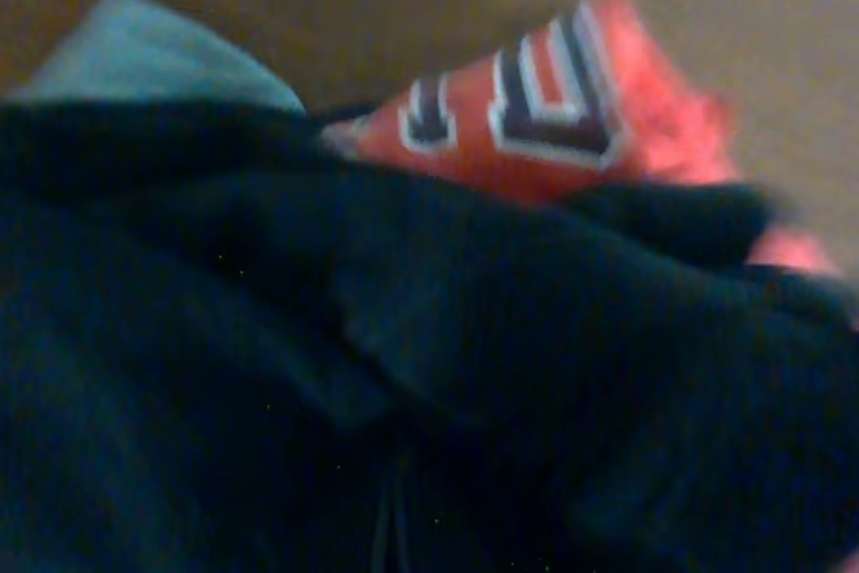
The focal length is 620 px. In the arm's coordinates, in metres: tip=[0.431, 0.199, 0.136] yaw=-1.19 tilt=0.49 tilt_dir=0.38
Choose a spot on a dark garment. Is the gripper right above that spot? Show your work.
Dark garment: pixel (285, 361)
Going straight down, the gripper lands at: (396, 328)
Gap right in the picture: about -0.017 m
Gap up in the picture: about 0.013 m (measured parallel to the ground, though from here the point appears below the landing spot)
Picture right, in the arm's axes = (cos(yaw), sin(yaw)) = (cos(-1.19), sin(-1.19)) = (0.372, -0.928)
Picture up, in the arm's axes = (-sin(yaw), cos(yaw)) = (0.928, 0.372)
Move = gap right * picture right + gap up * picture up = -0.017 * (0.372, -0.928) + 0.013 * (0.928, 0.372) = (0.006, 0.021) m
Target = tip + move = (0.431, 0.199) + (0.006, 0.021) = (0.437, 0.220) m
Length of the move = sqrt(0.006^2 + 0.021^2) = 0.022 m
Lined up (within 0.02 m)? 0.022 >= 0.02, so no
